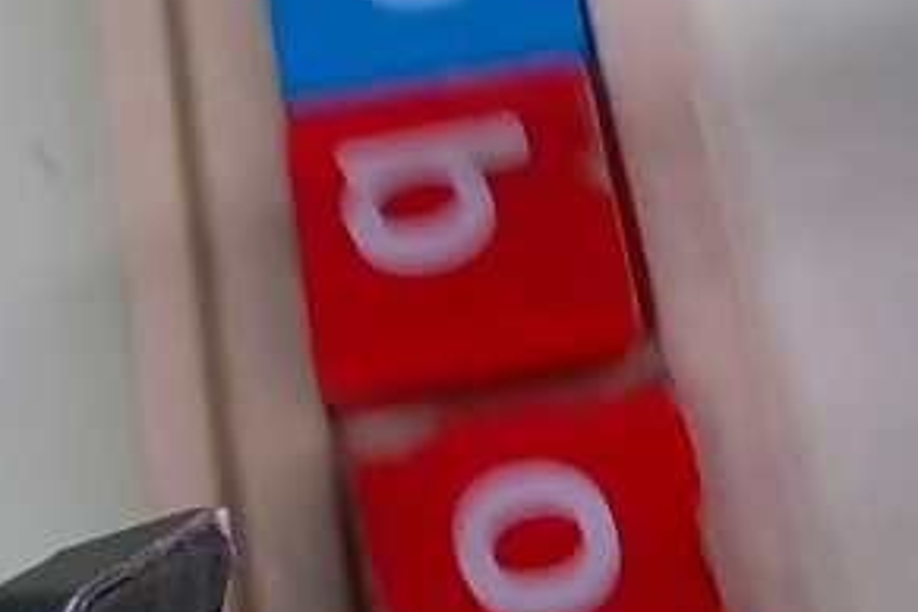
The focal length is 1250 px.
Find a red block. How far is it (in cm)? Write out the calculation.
Pixel: (544, 578)
Edges: (378, 605), (702, 549)
Span in the image = √((702 - 378)² + (605 - 549)²) = 329 px
Physical span ≈ 2.9 cm
Depth = focal length · physical span / span in the image = 1250 · 2.9 / 329 = 11.0 cm
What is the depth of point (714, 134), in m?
0.130
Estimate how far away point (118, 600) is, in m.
0.078
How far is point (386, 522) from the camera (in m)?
0.112
